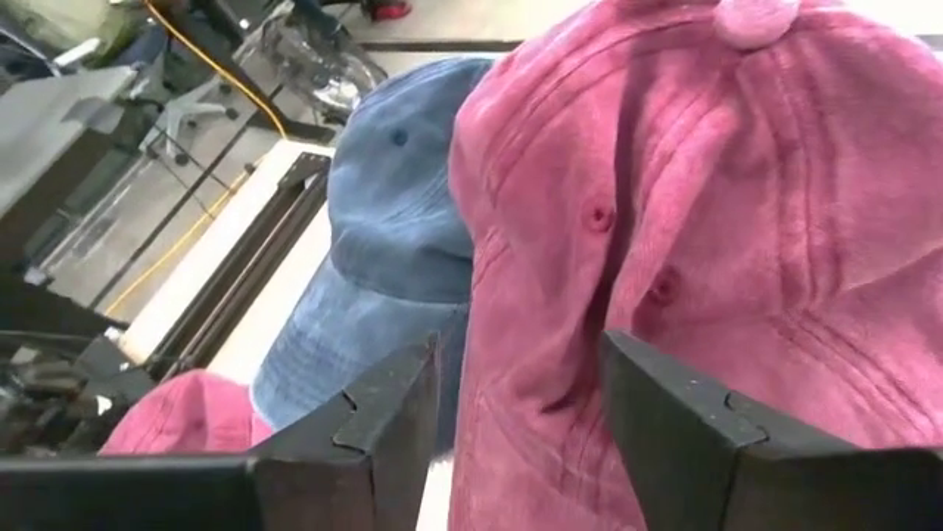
(1) you need to point at the hat seen at (696, 162) - up or down in your camera picture? Answer in a sentence.
Solution: The answer is up.
(2) what's the side-to-side gap from the fingers to the hat seen at (696, 162)
Give it in centimeters. Answer in a sentence.
Solution: My estimate is 4.5 cm to the right.
(3) find the forward offset of the hat seen at (696, 162) from the fingertips along the gripper's pointing direction
Give it in centimeters. Tell me briefly.
Solution: Close to 2.9 cm.
